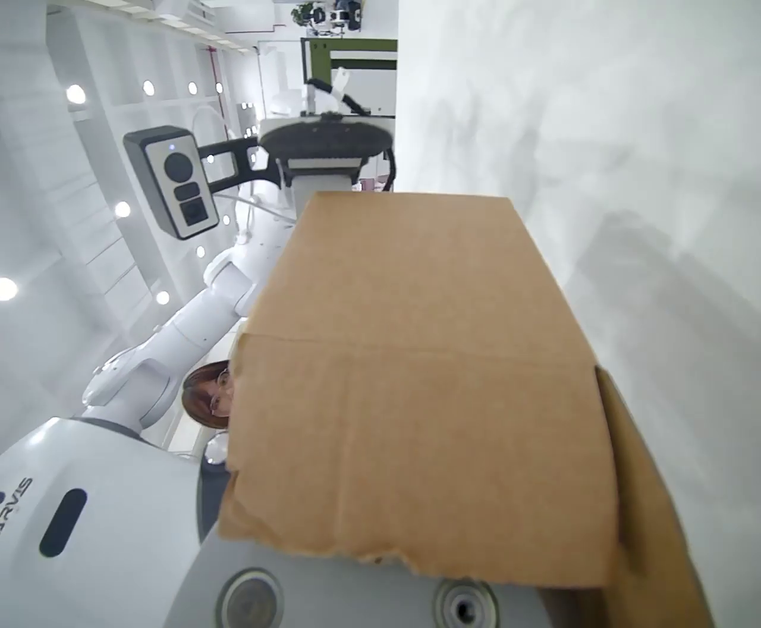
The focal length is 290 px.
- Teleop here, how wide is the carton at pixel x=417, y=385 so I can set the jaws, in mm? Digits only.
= 81
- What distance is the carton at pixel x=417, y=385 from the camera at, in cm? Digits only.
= 5.5
